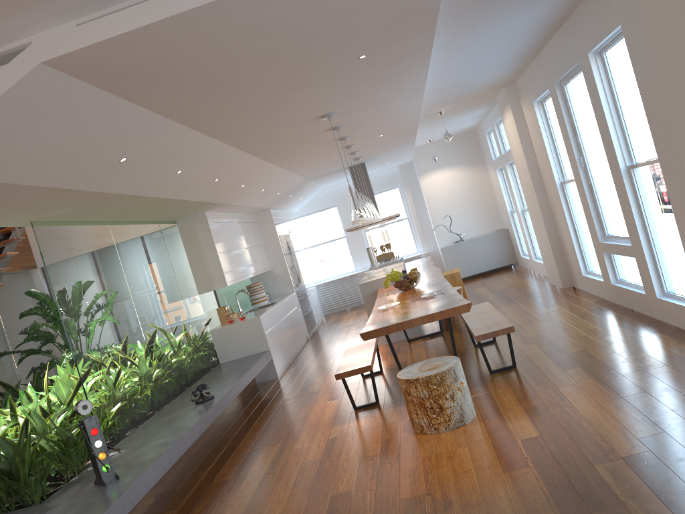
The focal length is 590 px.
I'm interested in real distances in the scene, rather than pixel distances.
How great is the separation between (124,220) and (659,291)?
5067mm

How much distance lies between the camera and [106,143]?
3.60 m

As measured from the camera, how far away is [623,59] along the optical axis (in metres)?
4.59

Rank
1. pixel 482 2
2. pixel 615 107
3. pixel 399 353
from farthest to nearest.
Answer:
pixel 399 353, pixel 615 107, pixel 482 2

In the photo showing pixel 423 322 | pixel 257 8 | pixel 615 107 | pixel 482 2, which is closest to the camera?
pixel 257 8

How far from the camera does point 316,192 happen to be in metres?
11.7

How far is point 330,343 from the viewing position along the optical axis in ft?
29.0

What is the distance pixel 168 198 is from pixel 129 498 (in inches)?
111

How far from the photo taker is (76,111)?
304 cm

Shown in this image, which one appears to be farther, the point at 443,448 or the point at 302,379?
the point at 302,379

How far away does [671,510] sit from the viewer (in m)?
2.42

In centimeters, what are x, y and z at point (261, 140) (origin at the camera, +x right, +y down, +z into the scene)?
(-74, -107, 545)

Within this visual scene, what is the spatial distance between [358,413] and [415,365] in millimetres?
907

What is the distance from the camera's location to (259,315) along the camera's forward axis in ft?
24.7

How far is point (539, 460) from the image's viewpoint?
3193 millimetres

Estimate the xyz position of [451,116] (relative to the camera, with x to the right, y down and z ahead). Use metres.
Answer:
(1.62, -2.08, 8.80)

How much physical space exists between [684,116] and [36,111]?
3.51 m

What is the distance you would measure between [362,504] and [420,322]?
1.60 m

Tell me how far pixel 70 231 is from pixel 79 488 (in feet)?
7.09

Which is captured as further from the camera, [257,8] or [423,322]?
[423,322]

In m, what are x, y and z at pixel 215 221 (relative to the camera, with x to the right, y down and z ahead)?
(-1.66, -0.47, 7.75)

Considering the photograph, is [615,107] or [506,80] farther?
[506,80]

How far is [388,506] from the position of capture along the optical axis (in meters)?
3.18
